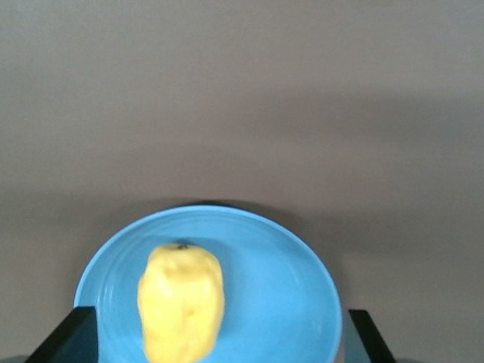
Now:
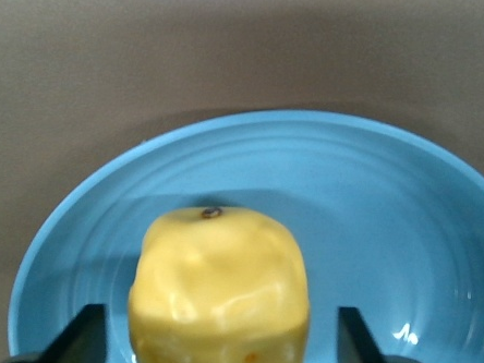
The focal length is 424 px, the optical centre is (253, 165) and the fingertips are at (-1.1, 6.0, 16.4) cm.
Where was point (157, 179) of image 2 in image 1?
[158, 228]
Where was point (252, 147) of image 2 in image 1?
[204, 218]
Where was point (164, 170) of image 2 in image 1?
[162, 224]
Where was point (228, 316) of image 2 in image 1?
[183, 292]
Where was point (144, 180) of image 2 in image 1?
[152, 227]
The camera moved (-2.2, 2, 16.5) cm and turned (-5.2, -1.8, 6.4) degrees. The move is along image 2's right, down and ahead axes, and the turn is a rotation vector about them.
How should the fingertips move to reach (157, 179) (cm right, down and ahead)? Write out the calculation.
Same point in image 1: (158, 228)
Lens distortion: small
With the camera's turn undone = (158, 228) rotated by (5.2, 1.8, -6.4) degrees = (178, 198)
Disparity in x = 178 - 157 = 21 px
Pixels from centre = 178 - 253 = -75 px
Depth = (focal length * move right - pixels from centre * move ahead) / disparity = (424 * (-2.2) - (-75) * 16.5) / 21 = (-932.8 - (-1237.5)) / 21 = 304.7 / 21 = 14.5 cm
Right of the camera = (x - centre x) * depth / focal length = (157 - 253) * 14.5 / 424 = -3.3 cm
Down from the camera = (y - centre y) * depth / focal length = (179 - 165) * 14.5 / 424 = 0.5 cm
From the fingertips = (right, down, depth) - fingertips = (-3.3, 0.5, 14.5) - (-1.1, 6.0, 16.4) = (-2.2, -5.5, -1.9) cm
Between the fingers? no
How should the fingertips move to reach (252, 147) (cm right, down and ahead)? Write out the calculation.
Same point in image 1: (204, 218)
Lens distortion: small
With the camera's turn undone = (204, 218) rotated by (5.2, 1.8, -6.4) degrees = (222, 184)
Disparity in y = 184 - 147 = 37 px
Pixels from centre = 184 - 165 = 19 px
Depth = (focal length * move down - pixels from centre * move ahead) / disparity = (424 * 2 - 19 * 16.5) / 37 = (848 - 313.5) / 37 = 534.5 / 37 = 14.4 cm
Right of the camera = (x - centre x) * depth / focal length = (252 - 253) * 14.4 / 424 = 0.0 cm
Down from the camera = (y - centre y) * depth / focal length = (147 - 165) * 14.4 / 424 = -0.6 cm
From the fingertips = (right, down, depth) - fingertips = (0.0, -0.6, 14.4) - (-1.1, 6.0, 16.4) = (1.1, -6.6, -2.0) cm
Between the fingers? no
